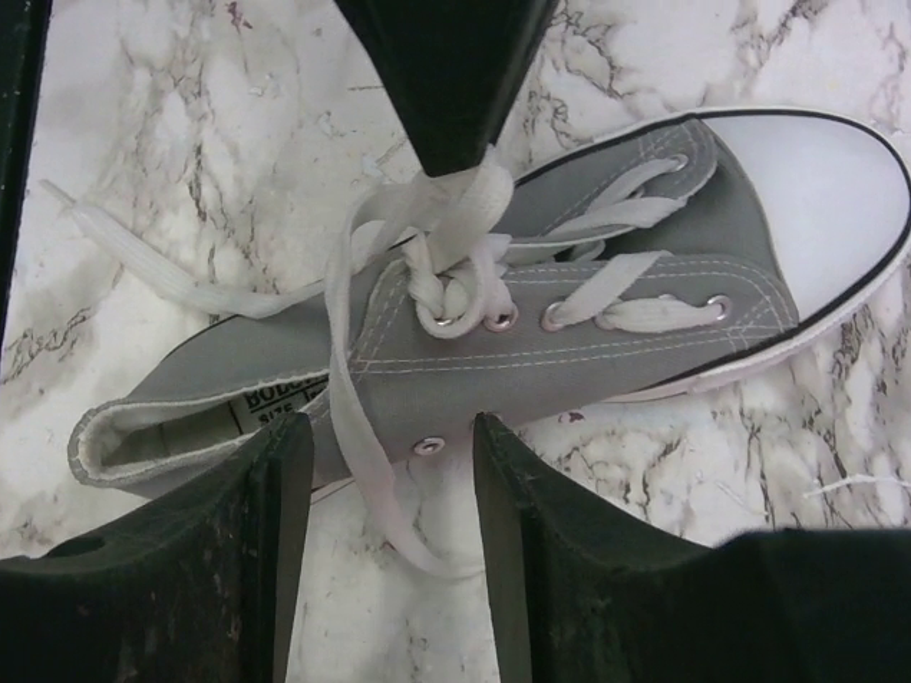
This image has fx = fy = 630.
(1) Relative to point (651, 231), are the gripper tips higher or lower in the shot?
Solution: Lower.
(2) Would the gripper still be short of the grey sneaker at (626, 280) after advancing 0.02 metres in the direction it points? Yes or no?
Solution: Yes.
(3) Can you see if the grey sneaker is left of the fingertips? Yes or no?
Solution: No.
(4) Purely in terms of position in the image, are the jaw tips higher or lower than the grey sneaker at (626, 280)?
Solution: Lower.
